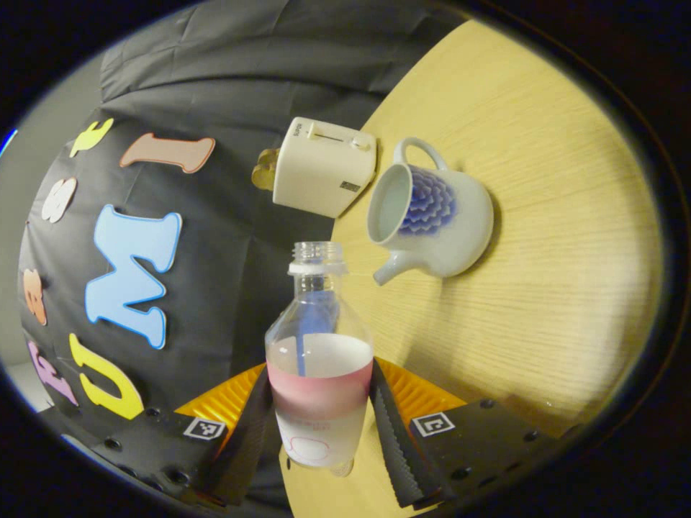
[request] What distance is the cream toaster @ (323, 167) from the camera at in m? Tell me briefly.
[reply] About 0.322 m from the camera.
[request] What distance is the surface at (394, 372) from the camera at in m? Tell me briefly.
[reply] About 0.117 m from the camera.
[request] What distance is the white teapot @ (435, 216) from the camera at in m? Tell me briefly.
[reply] About 0.113 m from the camera.
